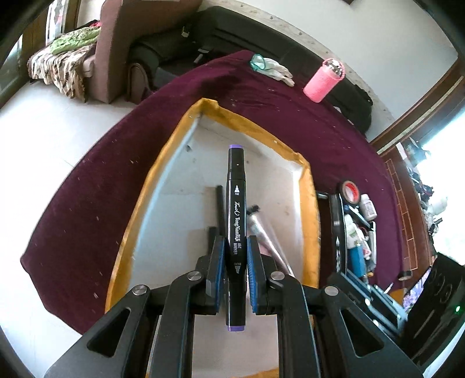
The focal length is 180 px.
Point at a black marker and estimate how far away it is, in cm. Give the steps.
Location: (236, 252)
Edges: (227, 238), (246, 238)
Size in pixels = 246 - 227 = 19 px
True size ~ 1.2 cm
Depth = focal length * true size / size in pixels = 180 * 1.2 / 19 = 11.4 cm
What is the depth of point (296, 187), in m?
0.263
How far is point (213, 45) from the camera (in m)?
1.021
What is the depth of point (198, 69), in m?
0.312
